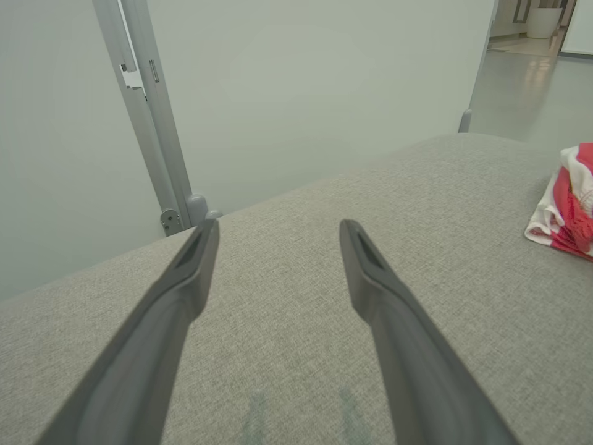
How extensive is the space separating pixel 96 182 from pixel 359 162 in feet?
2.158

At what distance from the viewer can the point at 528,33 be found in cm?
358.1

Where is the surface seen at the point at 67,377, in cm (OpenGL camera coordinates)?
(-14.2, -9.7, -17.5)

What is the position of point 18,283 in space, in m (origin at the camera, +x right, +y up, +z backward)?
(-0.484, -0.109, -0.477)

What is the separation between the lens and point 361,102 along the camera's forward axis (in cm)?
77.2

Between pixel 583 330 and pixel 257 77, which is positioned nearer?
pixel 583 330

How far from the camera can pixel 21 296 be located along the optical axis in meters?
0.254

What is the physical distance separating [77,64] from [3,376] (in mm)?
418

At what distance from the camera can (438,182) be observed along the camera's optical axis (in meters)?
0.372

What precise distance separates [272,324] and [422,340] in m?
0.151

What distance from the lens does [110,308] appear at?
0.223 meters

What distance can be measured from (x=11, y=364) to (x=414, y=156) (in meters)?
0.495

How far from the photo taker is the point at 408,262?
25.3 cm

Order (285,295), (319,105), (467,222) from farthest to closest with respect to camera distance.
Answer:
(319,105), (467,222), (285,295)

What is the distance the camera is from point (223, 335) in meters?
0.199

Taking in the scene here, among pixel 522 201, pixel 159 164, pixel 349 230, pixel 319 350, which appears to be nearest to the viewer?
pixel 349 230

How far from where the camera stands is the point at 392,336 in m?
0.073

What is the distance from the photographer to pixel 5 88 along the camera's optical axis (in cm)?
36.0

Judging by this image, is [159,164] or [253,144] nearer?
[159,164]

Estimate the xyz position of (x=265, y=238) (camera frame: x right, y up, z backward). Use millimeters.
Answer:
(-29, -15, -291)

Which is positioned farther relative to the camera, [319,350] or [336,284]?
[336,284]

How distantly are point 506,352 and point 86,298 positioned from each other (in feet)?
0.988

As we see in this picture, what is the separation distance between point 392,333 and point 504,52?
4.789 meters
